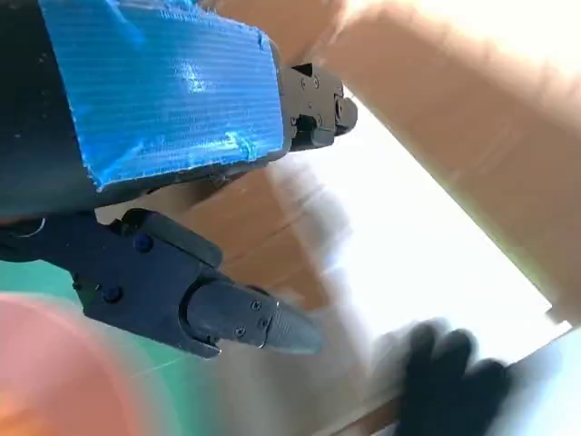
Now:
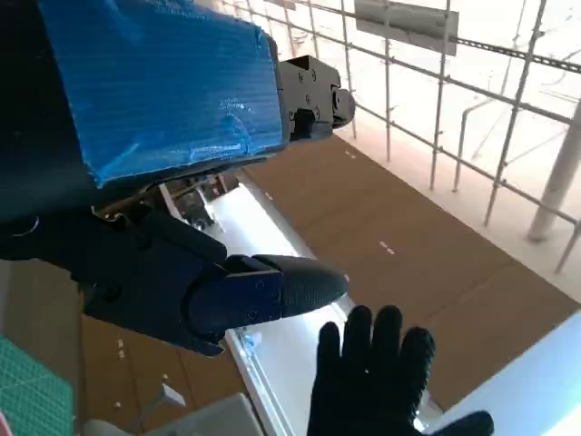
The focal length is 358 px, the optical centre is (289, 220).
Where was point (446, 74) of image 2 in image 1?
out of view
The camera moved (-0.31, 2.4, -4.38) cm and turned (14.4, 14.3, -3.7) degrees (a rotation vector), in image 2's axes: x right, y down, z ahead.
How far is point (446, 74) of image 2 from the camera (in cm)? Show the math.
Match in image 1: out of view, so can't triangulate
Depth by eye ≈ 273.6 cm
